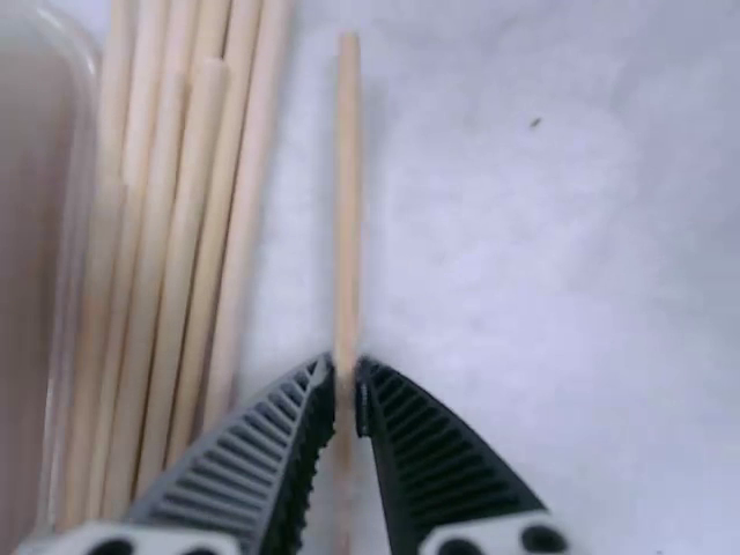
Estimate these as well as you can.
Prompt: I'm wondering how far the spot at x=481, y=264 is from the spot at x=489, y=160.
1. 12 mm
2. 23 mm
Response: 2. 23 mm

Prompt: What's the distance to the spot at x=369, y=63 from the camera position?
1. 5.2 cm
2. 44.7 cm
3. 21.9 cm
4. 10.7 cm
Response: 4. 10.7 cm

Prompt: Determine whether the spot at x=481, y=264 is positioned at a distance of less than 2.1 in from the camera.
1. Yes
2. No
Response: 2. No

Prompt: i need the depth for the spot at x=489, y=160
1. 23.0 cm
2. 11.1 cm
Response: 2. 11.1 cm

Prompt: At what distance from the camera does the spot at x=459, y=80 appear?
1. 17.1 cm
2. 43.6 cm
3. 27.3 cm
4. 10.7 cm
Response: 4. 10.7 cm

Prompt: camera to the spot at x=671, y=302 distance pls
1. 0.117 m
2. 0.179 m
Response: 1. 0.117 m

